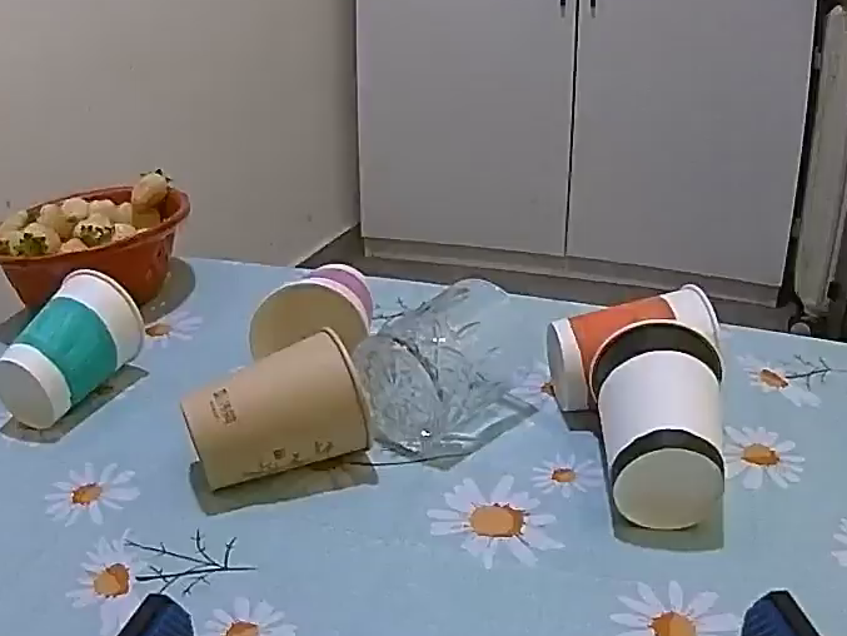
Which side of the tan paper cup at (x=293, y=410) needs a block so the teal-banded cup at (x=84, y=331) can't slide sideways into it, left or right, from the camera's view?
left
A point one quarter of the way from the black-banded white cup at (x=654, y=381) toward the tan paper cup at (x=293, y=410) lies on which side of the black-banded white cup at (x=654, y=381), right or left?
left
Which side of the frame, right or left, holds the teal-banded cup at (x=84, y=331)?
left
